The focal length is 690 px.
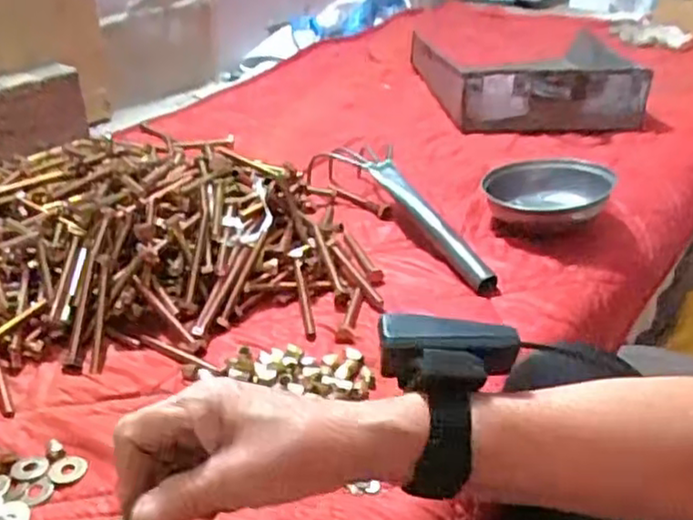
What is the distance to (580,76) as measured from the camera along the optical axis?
3.425 feet

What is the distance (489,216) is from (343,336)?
0.926ft

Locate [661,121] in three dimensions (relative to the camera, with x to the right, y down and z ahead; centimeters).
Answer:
(49.0, -21.5, 111.2)

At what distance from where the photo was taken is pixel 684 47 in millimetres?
1601

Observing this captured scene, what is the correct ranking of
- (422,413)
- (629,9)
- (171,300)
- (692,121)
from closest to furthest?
1. (422,413)
2. (171,300)
3. (692,121)
4. (629,9)

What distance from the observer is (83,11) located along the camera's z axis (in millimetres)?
1045

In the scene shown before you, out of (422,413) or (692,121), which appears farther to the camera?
(692,121)

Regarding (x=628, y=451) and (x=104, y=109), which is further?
(x=104, y=109)

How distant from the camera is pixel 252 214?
2.359 feet

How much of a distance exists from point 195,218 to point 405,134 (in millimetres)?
457

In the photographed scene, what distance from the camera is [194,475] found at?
0.31m

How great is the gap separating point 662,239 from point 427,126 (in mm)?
401

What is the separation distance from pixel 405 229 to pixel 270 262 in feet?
0.60

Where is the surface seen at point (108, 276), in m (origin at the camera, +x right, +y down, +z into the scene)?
(-0.211, 0.014, 0.598)

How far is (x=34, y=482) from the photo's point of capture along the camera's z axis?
17.88 inches

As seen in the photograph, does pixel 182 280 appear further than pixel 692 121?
No

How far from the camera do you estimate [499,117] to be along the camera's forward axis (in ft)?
3.42

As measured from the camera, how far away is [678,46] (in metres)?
1.61

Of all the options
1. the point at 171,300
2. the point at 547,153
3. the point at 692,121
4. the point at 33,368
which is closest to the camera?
the point at 33,368

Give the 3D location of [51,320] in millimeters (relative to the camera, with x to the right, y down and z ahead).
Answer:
(-257, 52, 583)

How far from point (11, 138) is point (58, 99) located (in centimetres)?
9.1

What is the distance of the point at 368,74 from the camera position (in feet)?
4.32

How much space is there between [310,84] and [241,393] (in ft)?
3.13
